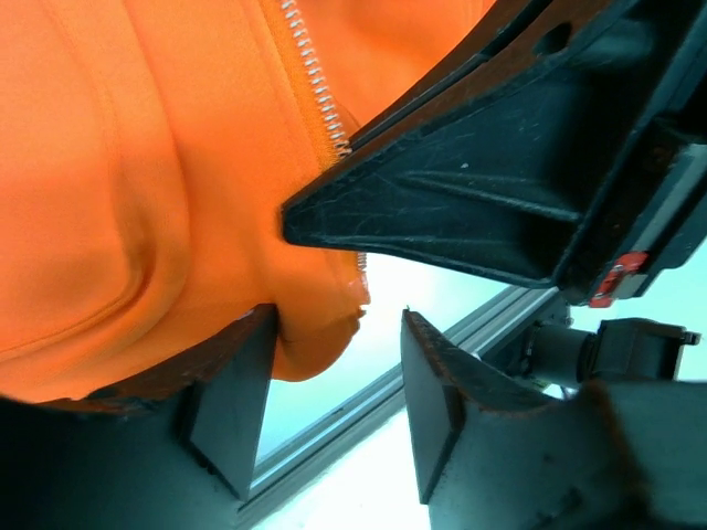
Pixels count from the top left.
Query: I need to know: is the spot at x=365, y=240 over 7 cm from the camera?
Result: Yes
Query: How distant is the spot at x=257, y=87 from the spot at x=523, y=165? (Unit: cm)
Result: Approx. 7.5 cm
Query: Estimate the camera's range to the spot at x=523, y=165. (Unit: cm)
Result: Approx. 11.6 cm
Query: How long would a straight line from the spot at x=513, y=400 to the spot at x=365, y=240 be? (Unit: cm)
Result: Approx. 6.6 cm
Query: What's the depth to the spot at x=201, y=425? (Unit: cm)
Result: Approx. 7.9 cm
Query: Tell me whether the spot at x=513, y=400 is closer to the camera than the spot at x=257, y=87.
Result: Yes
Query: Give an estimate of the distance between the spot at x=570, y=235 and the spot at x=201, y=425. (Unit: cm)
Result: Approx. 10.2 cm
